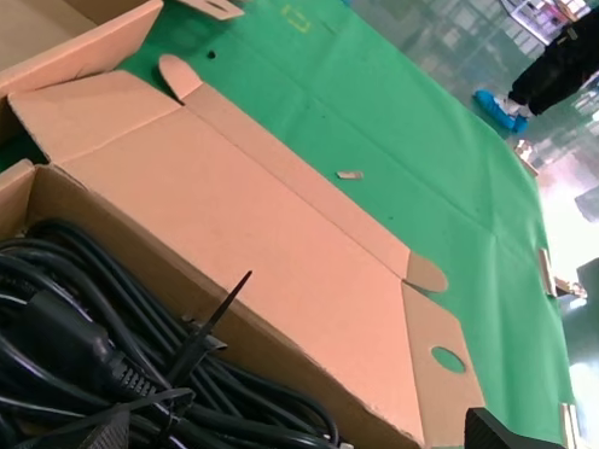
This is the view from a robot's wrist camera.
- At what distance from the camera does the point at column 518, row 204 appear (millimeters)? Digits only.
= 656
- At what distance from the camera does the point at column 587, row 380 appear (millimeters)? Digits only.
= 2273
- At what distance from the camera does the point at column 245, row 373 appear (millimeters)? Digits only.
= 232
